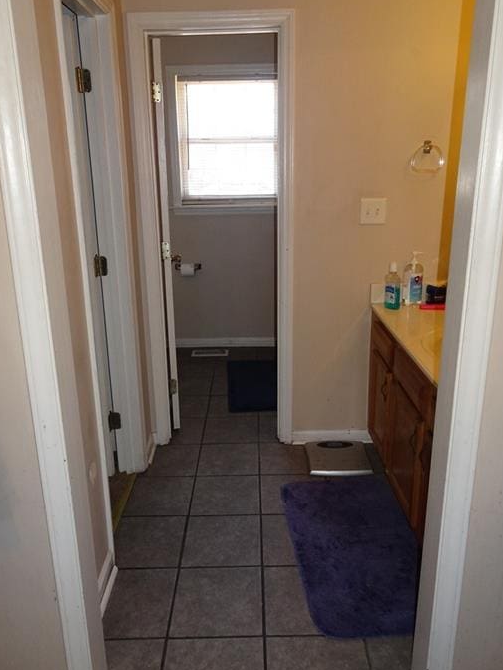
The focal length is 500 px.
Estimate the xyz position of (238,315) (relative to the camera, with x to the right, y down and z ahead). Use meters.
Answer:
(-0.12, -0.17, 4.35)

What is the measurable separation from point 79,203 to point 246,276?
271cm

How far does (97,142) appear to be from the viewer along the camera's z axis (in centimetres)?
212

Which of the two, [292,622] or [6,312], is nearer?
[6,312]

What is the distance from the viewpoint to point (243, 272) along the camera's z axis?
4223 mm

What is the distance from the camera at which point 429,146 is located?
237cm

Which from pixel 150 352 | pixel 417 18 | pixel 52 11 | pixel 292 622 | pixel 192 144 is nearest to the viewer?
pixel 52 11

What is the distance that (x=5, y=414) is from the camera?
1.15 m

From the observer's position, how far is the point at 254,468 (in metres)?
2.62

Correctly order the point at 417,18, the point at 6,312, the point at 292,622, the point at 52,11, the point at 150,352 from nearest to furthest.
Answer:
the point at 6,312
the point at 52,11
the point at 292,622
the point at 417,18
the point at 150,352

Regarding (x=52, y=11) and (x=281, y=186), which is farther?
(x=281, y=186)

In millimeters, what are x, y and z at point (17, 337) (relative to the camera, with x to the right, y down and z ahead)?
(-517, 5, 1095)

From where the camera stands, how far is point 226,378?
148 inches

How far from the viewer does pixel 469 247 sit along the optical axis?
104 centimetres

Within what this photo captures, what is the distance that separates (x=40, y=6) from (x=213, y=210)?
284 centimetres

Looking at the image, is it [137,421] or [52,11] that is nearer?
[52,11]

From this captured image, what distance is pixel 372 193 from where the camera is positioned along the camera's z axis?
2.45m

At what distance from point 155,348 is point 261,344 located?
184cm

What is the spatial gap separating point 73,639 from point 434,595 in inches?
37.5

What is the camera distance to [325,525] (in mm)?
2169

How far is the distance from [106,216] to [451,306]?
1.61 m

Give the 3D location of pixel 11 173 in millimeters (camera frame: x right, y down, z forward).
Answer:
(-484, -325, 991)

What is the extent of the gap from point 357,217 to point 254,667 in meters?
1.93
